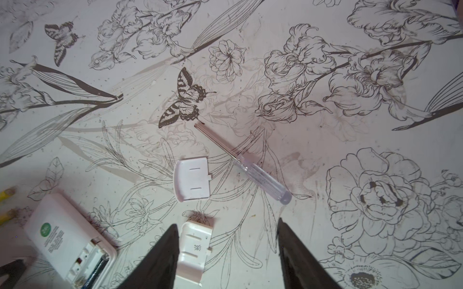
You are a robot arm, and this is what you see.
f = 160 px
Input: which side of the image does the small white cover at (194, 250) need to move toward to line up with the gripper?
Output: right
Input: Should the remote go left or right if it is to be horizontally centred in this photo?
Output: right
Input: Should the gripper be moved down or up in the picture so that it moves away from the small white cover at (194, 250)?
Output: up
